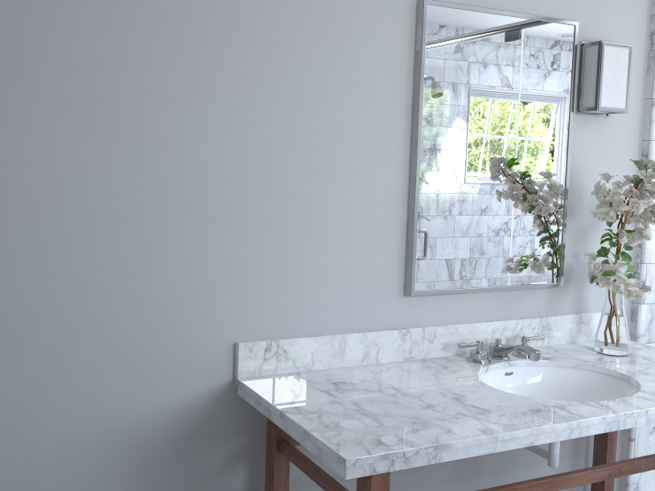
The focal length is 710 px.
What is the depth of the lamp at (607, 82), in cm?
264.7
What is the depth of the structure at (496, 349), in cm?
247.6
